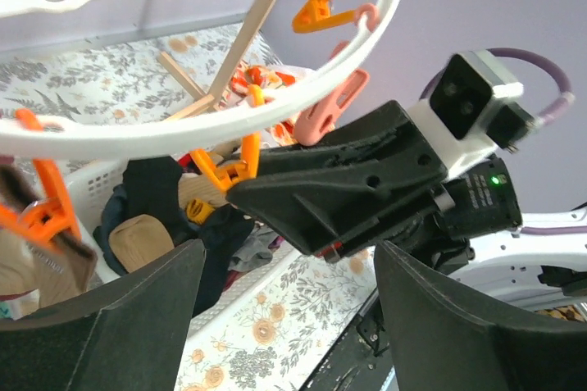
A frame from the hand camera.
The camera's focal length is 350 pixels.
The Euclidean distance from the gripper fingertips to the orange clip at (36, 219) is 102 millimeters.
